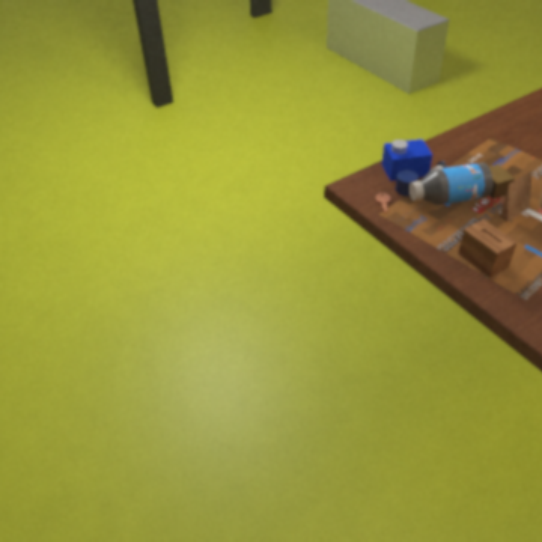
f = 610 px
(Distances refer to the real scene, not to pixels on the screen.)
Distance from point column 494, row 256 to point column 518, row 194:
168 mm
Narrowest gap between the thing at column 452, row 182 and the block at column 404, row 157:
42 mm
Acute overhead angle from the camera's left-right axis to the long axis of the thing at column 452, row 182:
12 degrees
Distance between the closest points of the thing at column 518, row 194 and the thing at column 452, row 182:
34 mm
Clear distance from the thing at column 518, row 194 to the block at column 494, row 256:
80 mm
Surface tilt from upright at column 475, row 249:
1 degree
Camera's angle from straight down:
46 degrees
